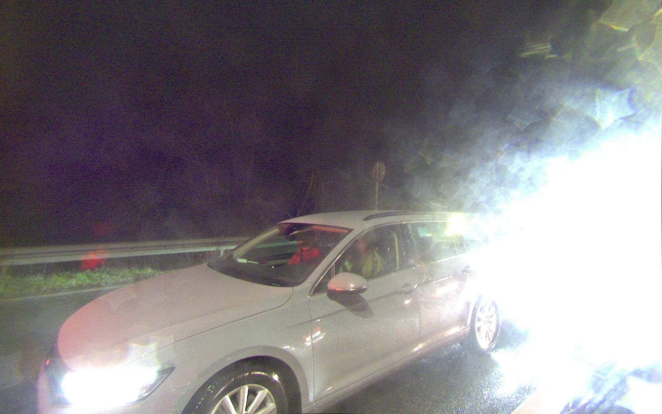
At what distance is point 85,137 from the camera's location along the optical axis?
1312cm

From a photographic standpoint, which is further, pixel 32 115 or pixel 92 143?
pixel 32 115

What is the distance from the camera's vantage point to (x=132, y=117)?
47.4ft

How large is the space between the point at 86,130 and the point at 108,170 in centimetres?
240

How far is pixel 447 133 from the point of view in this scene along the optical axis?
2562 centimetres

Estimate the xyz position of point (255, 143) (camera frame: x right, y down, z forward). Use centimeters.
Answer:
(-353, -283, 1694)

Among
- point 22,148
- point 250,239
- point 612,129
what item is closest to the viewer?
point 250,239

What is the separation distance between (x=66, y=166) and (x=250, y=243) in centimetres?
8747

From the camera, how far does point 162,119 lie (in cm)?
1465

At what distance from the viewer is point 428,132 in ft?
92.0

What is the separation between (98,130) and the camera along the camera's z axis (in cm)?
1376

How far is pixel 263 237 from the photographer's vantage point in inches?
140

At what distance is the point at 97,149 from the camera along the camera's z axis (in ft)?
40.4

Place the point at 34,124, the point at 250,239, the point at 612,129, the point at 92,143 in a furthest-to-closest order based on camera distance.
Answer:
the point at 612,129 → the point at 34,124 → the point at 92,143 → the point at 250,239

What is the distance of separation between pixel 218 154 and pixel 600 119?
4511cm

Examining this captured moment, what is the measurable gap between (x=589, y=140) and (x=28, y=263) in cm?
4395

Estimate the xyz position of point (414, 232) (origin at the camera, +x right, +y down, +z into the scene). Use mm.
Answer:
(915, 290, 3543)

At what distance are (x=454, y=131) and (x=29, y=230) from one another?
30746 mm

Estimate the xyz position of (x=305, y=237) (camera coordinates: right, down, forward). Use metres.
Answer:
(-0.20, 0.32, 3.28)

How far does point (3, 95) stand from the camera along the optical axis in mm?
10584

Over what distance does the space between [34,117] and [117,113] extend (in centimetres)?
1608

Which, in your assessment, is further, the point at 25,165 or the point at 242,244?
the point at 25,165

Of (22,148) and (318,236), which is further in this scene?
(22,148)
